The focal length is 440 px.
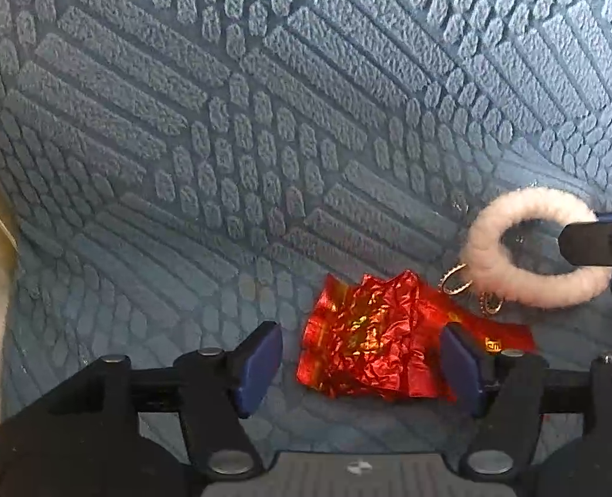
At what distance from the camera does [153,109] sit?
0.15 meters

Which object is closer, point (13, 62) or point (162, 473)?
point (162, 473)

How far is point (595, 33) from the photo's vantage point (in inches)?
5.41

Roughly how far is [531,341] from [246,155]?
0.490ft

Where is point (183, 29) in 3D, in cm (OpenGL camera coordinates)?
(-4.3, 7.2, -12.9)

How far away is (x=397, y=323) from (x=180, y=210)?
0.10 meters

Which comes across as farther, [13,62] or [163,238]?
[163,238]

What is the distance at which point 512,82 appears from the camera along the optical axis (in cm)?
15.7

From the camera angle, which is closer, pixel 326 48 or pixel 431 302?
pixel 326 48

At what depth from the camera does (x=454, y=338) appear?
0.403ft

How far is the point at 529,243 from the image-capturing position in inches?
7.32

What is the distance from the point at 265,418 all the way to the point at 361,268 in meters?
0.08

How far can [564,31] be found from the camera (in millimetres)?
138

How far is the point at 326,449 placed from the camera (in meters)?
0.15

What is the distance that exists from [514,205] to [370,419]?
10.6cm

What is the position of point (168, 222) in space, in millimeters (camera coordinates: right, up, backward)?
(-58, 11, -179)

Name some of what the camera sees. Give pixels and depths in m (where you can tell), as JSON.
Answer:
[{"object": "crumpled red foil packet", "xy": [371, 339], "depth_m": 0.158}, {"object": "blue textured cushion", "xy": [304, 66], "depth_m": 0.146}, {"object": "fluffy white ring", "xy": [529, 252]}]

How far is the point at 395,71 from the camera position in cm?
15.1
